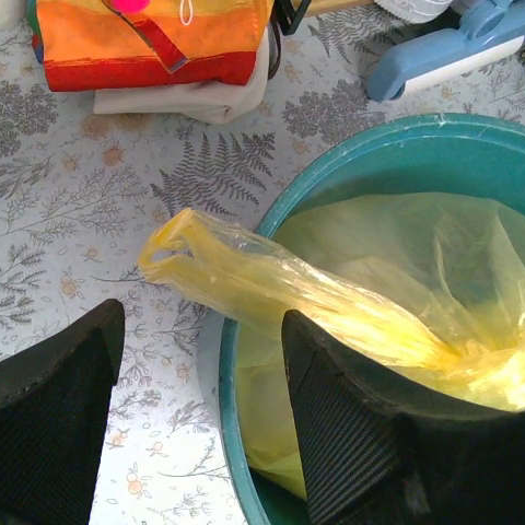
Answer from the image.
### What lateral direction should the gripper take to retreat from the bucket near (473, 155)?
left

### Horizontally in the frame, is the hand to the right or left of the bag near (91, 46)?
right

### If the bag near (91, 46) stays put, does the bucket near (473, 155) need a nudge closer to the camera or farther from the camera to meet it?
farther

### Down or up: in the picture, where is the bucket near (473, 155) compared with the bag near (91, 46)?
down

